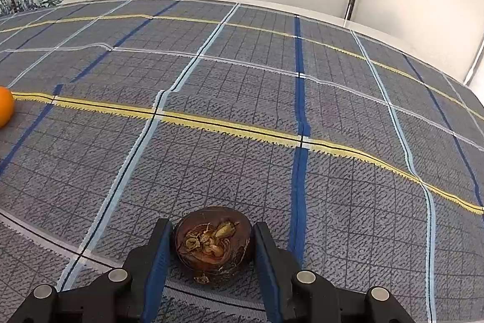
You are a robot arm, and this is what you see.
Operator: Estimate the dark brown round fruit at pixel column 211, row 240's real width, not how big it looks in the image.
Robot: 3.4cm
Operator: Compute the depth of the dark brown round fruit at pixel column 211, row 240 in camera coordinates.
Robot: 10.1cm
